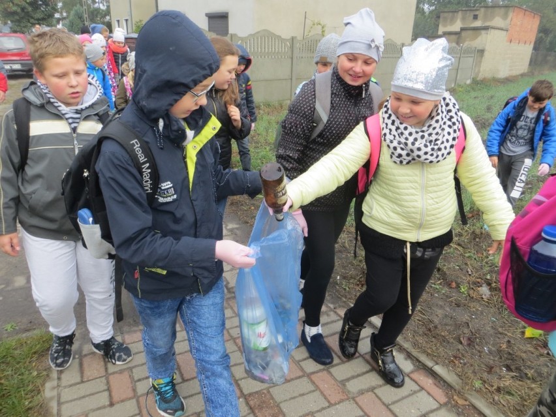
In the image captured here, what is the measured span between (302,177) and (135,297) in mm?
982

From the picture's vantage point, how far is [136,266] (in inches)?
70.6

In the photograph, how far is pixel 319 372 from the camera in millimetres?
2627

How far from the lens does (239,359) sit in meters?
2.72

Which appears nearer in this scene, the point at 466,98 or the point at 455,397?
the point at 455,397

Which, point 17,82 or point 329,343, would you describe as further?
point 17,82

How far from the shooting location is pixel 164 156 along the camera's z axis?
64.4 inches

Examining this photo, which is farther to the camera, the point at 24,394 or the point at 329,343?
the point at 329,343

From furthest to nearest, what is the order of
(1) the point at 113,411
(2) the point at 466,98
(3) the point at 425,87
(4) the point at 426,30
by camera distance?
(4) the point at 426,30 > (2) the point at 466,98 > (1) the point at 113,411 > (3) the point at 425,87

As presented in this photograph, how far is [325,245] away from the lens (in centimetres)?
248

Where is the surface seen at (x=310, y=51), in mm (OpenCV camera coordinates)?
(937, -4453, 11703)

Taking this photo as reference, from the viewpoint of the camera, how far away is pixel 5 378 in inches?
98.1

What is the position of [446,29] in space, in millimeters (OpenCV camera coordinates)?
(11483, -12263, 28125)

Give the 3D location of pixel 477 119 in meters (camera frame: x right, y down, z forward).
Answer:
(5.09, -2.27, 10.52)

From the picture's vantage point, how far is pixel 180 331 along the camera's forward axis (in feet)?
9.77

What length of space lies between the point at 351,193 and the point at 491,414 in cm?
149

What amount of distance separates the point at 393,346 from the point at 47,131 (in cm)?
233

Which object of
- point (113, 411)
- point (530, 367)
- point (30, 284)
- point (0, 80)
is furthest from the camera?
point (0, 80)

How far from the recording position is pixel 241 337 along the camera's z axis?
2.11 m

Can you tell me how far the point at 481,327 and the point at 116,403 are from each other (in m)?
2.59

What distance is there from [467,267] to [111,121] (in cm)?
347

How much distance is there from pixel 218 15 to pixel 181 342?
14.1m

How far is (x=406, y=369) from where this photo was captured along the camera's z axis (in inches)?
106
